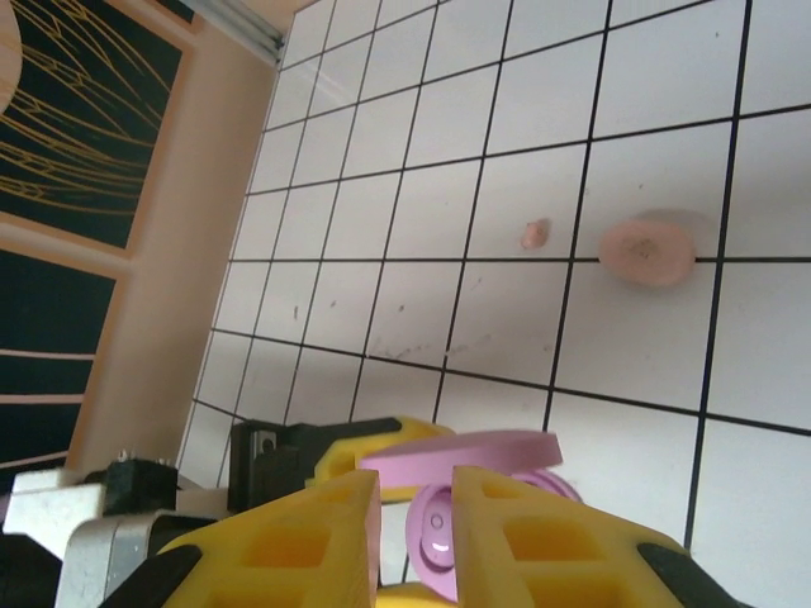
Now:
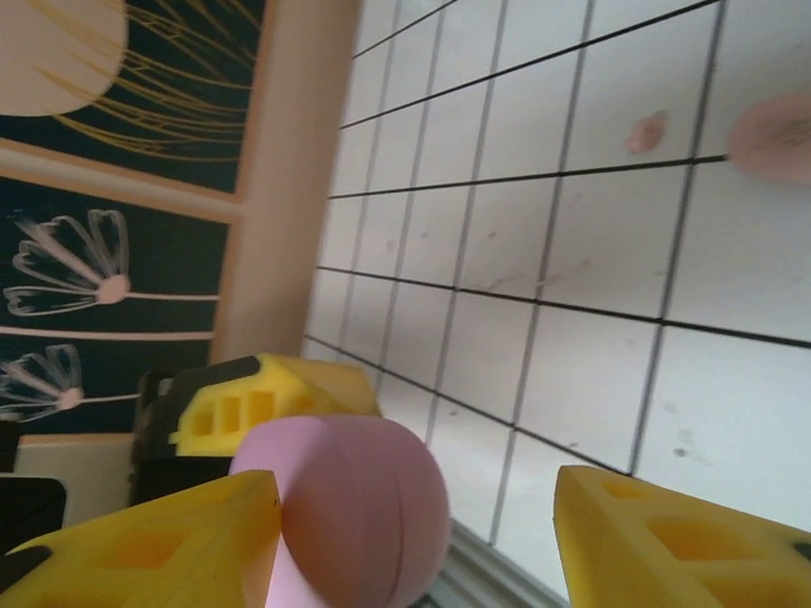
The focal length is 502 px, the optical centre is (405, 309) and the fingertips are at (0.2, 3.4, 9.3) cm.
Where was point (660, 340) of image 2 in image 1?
[550, 404]
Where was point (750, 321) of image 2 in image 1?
[620, 389]
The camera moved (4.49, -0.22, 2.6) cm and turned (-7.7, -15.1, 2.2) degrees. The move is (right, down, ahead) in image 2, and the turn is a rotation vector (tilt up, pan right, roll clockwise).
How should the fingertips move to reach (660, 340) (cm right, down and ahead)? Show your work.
In image 1: (550, 404)
Lens distortion: small
With the camera's turn undone = (550, 404) rotated by (7.7, 15.1, -2.2) degrees = (708, 333)
Shift in x = 708 - 660 = 48 px
Pixels from centre = 708 - 405 = 303 px
Depth = (focal length * move right - pixels from centre * move ahead) / shift = (502 * 4.49 - 303 * 2.6) / 48 = (2253.98 - 787.8) / 48 = 1466.18 / 48 = 30.5 cm
Right of the camera ~ 15.7 cm
Down from the camera ~ 1.9 cm
Offset = (right, down, depth) - fingertips = (15.7, 1.9, 30.5) - (0.2, 3.4, 9.3) = (15.5, -1.5, 21.2) cm
Would the fingertips close on that exact spot? no
